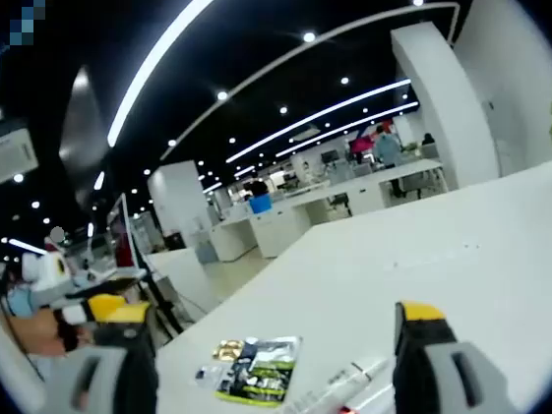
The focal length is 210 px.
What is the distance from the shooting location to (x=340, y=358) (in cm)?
24.0

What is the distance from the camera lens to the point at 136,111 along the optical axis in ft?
7.512

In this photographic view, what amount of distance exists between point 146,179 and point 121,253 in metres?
4.944

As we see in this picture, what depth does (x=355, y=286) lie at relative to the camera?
43.0 cm

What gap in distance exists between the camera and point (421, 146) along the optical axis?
3.156 meters

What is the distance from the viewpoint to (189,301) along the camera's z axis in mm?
1750

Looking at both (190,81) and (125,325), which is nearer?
(125,325)

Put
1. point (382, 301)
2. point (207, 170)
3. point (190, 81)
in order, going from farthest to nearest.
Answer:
1. point (207, 170)
2. point (190, 81)
3. point (382, 301)

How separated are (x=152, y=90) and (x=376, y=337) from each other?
3.142 metres

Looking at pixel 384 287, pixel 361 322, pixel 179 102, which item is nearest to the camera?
pixel 361 322

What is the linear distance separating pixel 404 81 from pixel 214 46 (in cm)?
395.9

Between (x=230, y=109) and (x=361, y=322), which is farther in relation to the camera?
(x=230, y=109)

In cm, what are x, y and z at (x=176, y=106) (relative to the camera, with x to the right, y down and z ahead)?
(-155.5, -159.6, 270.0)

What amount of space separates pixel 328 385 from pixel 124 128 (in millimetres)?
3731

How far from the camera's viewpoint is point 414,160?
307.2 cm

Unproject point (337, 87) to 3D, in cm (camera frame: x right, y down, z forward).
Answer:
(132.3, -258.7, 374.3)

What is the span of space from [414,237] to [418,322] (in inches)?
22.87

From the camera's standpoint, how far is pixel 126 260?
1.748 feet

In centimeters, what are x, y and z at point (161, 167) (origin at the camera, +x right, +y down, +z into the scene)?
(-260.4, -92.2, 414.6)

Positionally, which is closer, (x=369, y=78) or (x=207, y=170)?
(x=369, y=78)

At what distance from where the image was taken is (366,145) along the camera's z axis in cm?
442.6

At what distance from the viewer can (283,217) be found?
2.823 metres

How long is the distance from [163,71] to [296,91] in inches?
101.60
